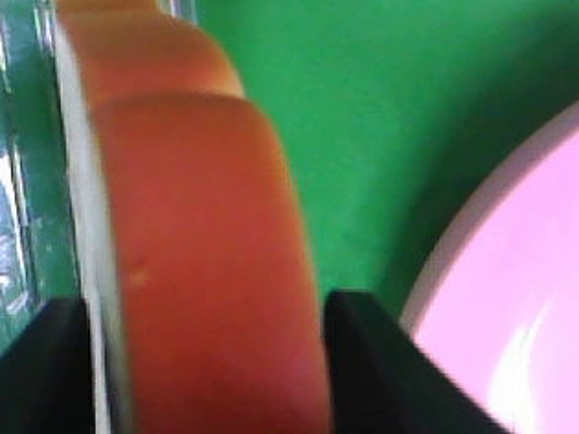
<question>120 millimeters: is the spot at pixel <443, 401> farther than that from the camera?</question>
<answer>No</answer>
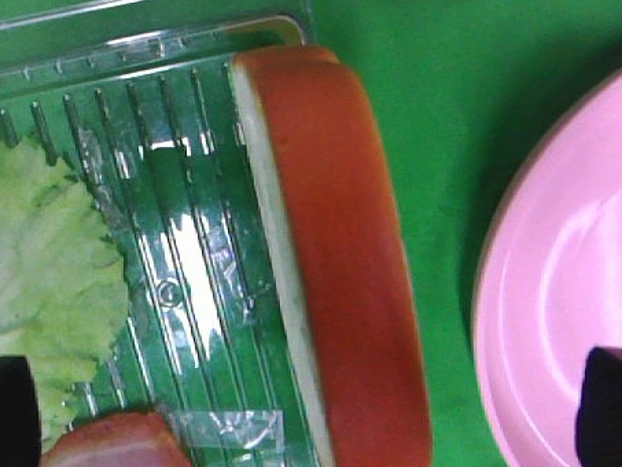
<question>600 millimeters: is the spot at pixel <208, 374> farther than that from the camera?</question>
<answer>No</answer>
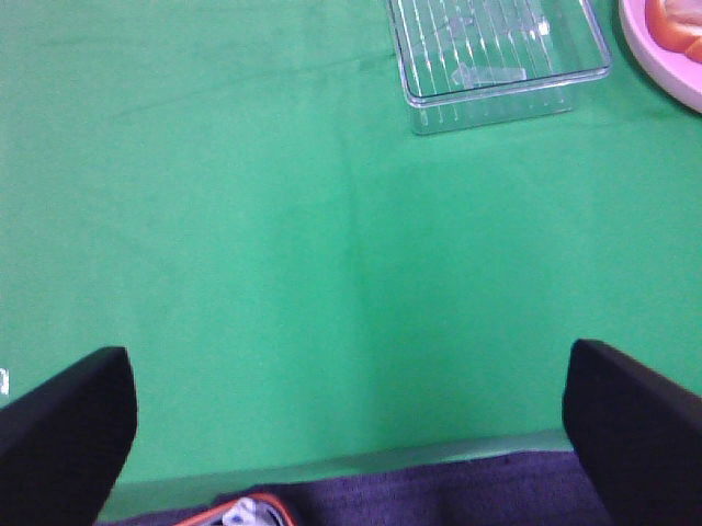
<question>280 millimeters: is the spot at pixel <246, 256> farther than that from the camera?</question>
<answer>Yes</answer>
